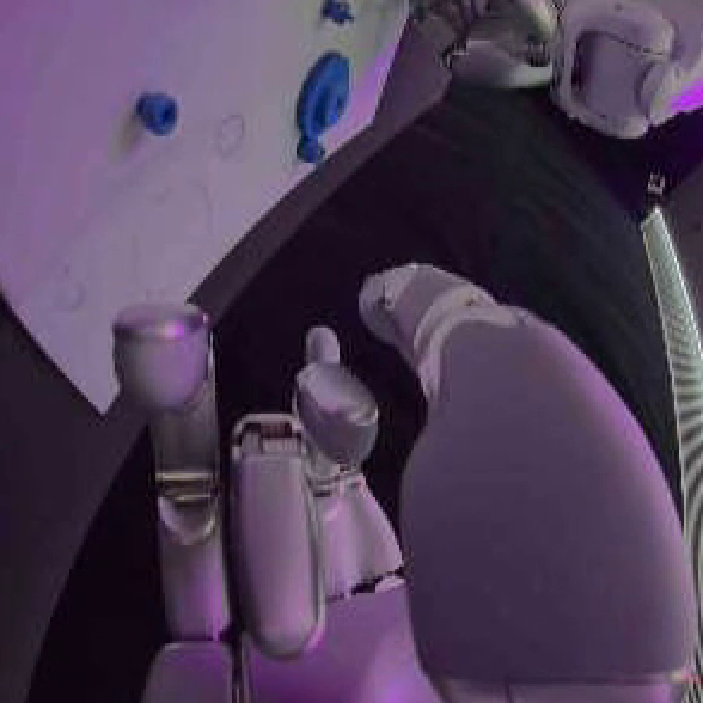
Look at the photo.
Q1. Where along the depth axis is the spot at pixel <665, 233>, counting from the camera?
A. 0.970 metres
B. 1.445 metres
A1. B

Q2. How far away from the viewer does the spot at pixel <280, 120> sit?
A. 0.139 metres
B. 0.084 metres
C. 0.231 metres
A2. C

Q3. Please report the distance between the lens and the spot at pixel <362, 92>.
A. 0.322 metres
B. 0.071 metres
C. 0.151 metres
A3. A

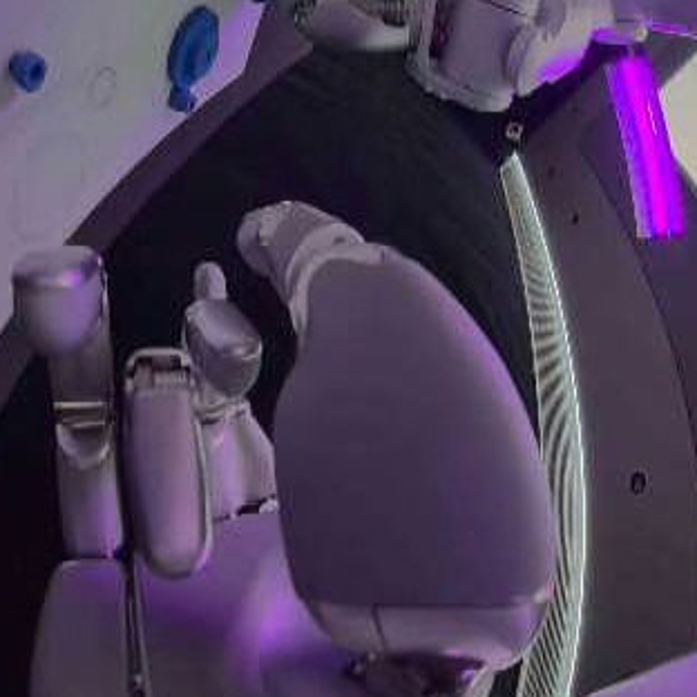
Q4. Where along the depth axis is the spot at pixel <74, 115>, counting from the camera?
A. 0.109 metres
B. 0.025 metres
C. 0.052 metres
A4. A

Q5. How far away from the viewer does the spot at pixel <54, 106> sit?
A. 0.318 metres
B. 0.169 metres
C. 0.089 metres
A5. C

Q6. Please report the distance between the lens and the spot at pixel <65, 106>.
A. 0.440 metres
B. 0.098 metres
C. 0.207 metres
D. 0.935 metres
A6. B

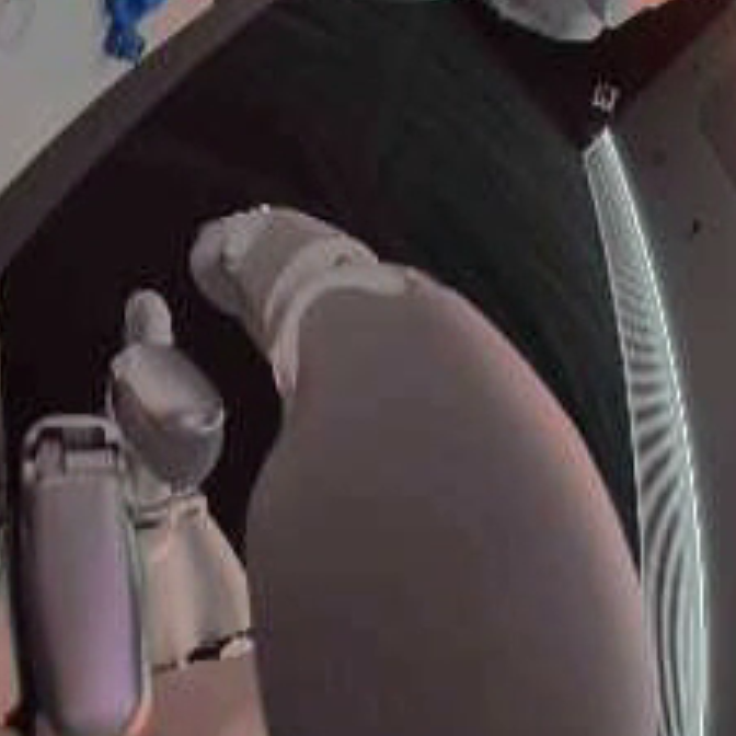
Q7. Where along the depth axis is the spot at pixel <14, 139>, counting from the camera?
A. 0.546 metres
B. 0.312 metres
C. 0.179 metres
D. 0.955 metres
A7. C

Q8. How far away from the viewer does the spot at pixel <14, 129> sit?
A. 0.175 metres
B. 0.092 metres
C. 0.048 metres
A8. A

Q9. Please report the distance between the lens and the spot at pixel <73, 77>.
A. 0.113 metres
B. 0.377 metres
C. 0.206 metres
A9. C

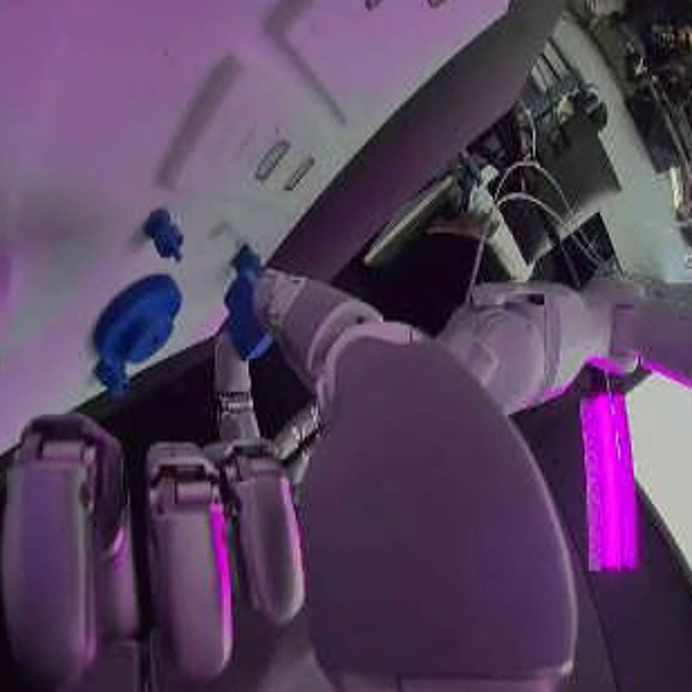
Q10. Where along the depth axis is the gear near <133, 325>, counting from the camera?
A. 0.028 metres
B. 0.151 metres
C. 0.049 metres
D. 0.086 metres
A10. B

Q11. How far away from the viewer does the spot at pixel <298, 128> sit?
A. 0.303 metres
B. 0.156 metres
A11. B

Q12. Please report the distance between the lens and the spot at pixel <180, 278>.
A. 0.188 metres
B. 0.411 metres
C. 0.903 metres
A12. A

